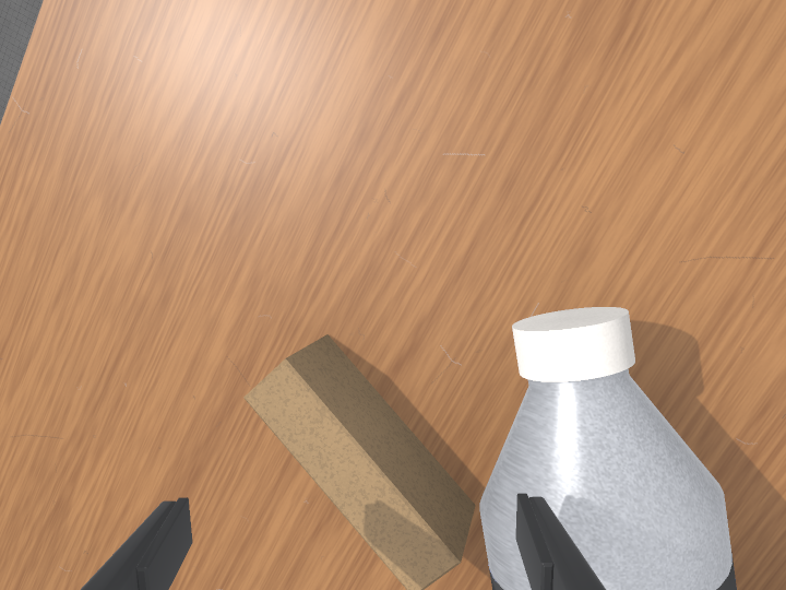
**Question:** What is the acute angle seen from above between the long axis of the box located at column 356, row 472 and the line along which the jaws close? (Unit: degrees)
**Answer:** 48°

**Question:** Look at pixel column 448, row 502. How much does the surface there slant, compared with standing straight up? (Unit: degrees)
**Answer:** 0°

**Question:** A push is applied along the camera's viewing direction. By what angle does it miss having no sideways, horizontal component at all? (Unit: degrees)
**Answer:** 16°

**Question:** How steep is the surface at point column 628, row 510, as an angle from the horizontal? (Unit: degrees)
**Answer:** 34°

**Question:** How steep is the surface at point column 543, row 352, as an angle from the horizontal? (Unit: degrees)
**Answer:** 30°

